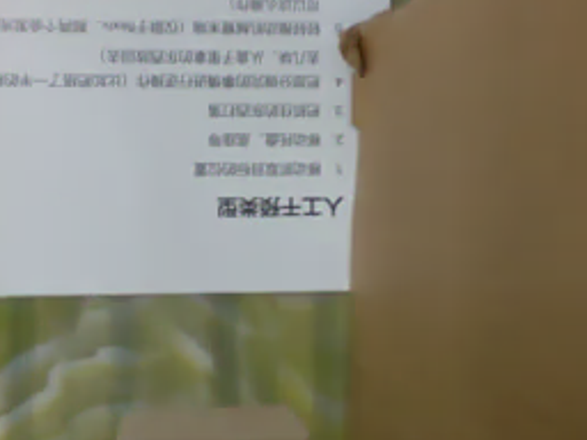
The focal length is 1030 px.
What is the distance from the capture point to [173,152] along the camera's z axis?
1.322 ft

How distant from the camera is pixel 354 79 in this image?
1.327ft

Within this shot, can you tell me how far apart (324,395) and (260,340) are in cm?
3.4

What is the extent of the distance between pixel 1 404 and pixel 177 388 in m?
0.068

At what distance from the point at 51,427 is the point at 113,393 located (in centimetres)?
2.7

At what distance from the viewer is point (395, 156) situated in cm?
34.0

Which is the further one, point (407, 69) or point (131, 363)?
point (131, 363)

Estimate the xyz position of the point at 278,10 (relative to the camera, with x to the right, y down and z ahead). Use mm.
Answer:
(-6, -83, 408)

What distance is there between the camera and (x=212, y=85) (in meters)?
0.405

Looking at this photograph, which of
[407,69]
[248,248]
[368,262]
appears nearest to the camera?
[407,69]

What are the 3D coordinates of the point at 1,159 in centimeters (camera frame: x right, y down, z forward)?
(-11.3, -2.3, 39.4)

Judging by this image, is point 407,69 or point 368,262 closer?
point 407,69

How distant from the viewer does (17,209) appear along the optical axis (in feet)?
1.295

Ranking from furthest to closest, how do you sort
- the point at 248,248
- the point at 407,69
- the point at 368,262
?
1. the point at 248,248
2. the point at 368,262
3. the point at 407,69

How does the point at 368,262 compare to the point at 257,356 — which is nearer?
the point at 368,262

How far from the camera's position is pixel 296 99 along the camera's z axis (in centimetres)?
40.9

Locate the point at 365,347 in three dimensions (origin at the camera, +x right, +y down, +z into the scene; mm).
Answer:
(26, 47, 383)

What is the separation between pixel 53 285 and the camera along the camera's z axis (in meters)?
0.397

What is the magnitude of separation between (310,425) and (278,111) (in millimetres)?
125

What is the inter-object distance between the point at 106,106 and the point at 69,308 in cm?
8.0

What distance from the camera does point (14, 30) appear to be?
39.4cm

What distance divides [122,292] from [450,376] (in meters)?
0.165

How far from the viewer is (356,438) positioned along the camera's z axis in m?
0.398
